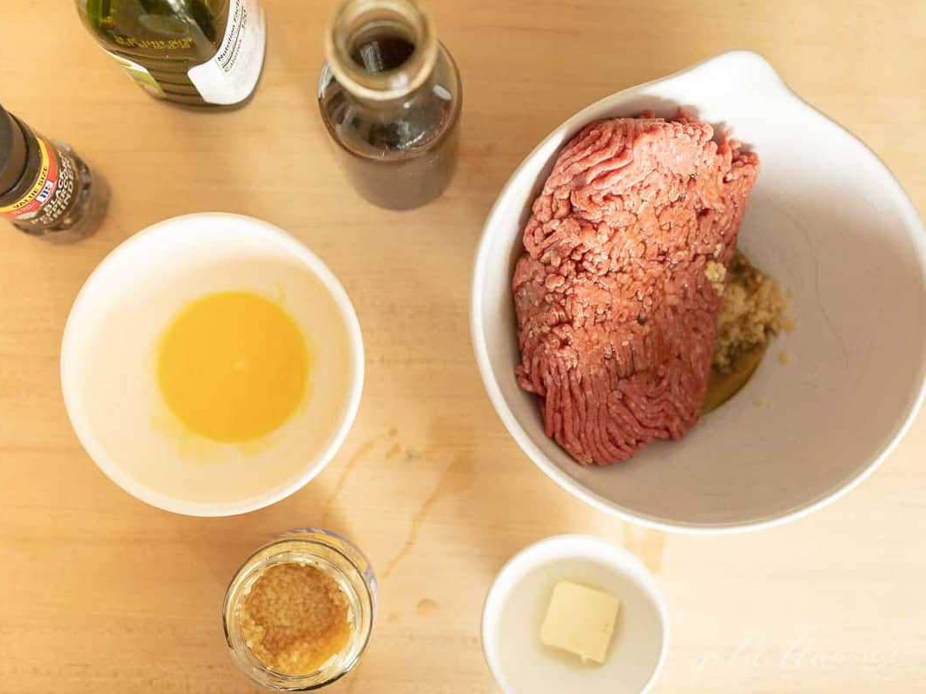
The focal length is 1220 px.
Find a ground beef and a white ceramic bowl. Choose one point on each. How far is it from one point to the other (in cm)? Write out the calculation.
Ground beef: at (625, 280), depth ~ 55.6 cm
White ceramic bowl: at (129, 364), depth ~ 60.1 cm
Gap across the image ~ 23.9 cm
Depth gap = 60.1 - 55.6 = 4.5 cm
Straight-line distance = sqrt(gap across the image**2 + depth gap**2) = sqrt(23.9**2 + 4.5**2) = 24.3 cm
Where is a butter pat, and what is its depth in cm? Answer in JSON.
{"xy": [580, 620], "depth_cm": 60.3}
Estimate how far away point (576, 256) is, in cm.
54.7
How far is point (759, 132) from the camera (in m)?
0.549
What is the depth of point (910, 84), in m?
0.616
